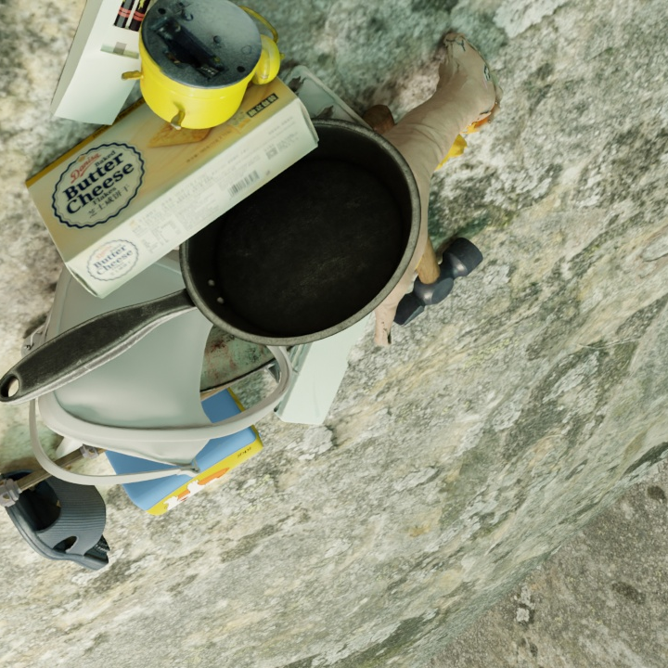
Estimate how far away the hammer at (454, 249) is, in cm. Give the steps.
Edges: (377, 105), (411, 322)
True size parallel to the image plane ≈ 23.5 cm
Apparent size = √((411 − 377)² + (322 − 105)²) = 220 px
Focal length ≈ 850 px
Distance = focal length × true size / apparent size = 850 × 23.5 / 220 = 90.8 cm
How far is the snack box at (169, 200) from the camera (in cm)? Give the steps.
Edges: (56, 250), (290, 88)
True size parallel to the image plane ≈ 21.8 cm
Apparent size = √((290 − 56)² + (250 − 88)²) = 285 px
Distance = focal length × true size / apparent size = 850 × 21.8 / 285 = 65.0 cm
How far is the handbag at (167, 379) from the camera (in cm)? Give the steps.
Edges: (36, 397), (283, 397)
True size parallel to the image plane ≈ 21.7 cm
Apparent size = 283 − 36 = 247 px
Distance = focal length × true size / apparent size = 850 × 21.7 / 247 = 74.7 cm
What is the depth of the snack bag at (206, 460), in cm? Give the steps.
Edges: (128, 498), (256, 428)
True size parallel to the image plane ≈ 17.3 cm
Apparent size = √((256 − 128)² + (498 − 428)²) = 146 px
Distance = focal length × true size / apparent size = 850 × 17.3 / 146 = 100.7 cm
